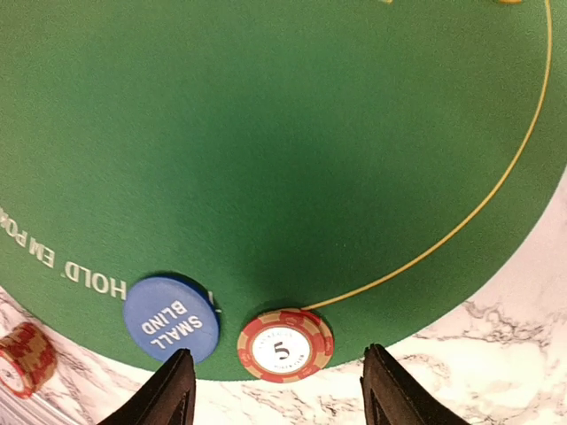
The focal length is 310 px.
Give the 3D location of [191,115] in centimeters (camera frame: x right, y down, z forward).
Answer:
(-3.5, -3.9, 11.9)

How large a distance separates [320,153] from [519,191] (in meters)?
0.105

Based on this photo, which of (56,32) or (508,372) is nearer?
(56,32)

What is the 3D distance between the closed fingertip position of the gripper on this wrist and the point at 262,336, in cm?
3.5

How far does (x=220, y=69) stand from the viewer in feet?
0.380

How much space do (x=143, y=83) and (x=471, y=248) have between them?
0.168 metres

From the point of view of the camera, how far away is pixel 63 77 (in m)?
0.118

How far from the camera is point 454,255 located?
0.125 metres

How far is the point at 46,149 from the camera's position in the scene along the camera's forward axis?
0.124 m

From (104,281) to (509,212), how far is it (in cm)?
20.5

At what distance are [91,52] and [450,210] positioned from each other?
0.184m

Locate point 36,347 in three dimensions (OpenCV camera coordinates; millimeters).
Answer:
(-147, 84, 133)

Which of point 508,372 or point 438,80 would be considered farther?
point 508,372

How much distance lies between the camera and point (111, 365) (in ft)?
0.476

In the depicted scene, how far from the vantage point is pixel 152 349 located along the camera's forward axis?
0.134 metres

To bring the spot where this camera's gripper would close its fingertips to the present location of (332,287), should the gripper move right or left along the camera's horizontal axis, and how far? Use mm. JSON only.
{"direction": "right", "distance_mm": 23}

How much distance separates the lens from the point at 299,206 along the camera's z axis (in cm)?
12.4

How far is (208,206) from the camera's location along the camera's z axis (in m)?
0.125

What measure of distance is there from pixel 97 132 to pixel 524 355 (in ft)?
0.906

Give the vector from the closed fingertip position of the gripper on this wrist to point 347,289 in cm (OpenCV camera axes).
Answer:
(3.0, -1.7, 3.5)

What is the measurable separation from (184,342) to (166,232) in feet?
0.175

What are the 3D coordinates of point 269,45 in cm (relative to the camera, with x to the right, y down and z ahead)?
(-0.3, -6.8, 11.4)

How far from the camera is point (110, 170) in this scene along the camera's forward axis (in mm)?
125

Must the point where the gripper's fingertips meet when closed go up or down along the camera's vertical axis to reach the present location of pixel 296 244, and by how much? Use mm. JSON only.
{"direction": "up", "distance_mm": 37}
